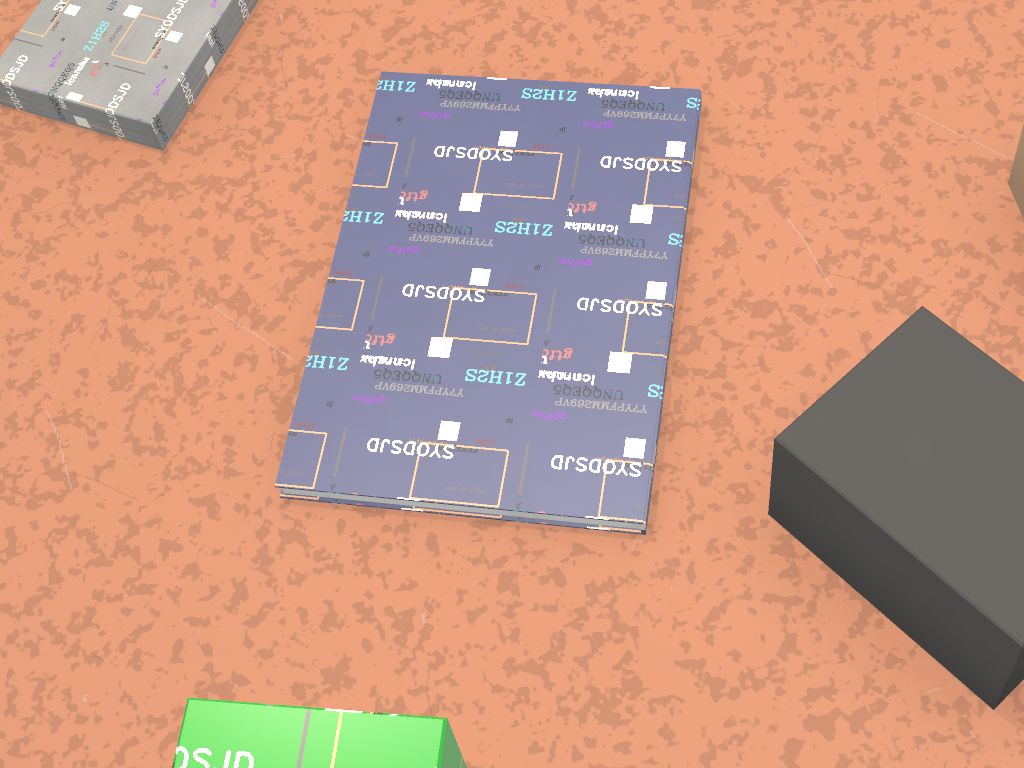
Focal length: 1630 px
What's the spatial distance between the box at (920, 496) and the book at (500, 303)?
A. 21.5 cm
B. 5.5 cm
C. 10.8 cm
A
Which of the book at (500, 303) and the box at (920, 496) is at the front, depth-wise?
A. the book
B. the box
B
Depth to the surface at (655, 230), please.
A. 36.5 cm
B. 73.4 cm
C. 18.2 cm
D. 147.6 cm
B
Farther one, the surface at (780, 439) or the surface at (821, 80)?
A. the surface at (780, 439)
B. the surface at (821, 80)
B
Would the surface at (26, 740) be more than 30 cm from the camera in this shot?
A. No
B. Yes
B
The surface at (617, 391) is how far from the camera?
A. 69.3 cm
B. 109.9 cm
A
